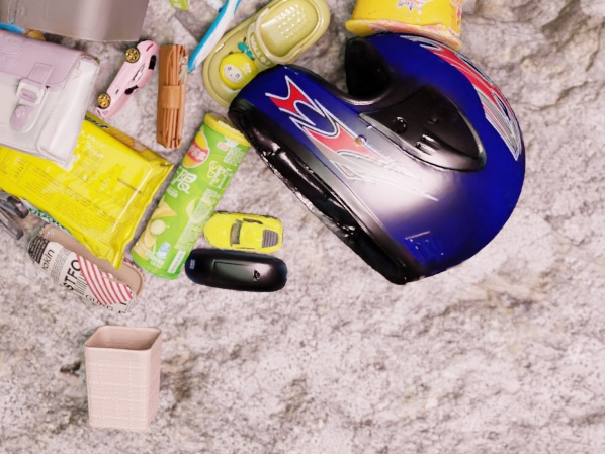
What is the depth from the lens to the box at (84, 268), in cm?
124.8
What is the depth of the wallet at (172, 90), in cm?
118.4
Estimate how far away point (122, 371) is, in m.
1.171
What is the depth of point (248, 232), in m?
1.190
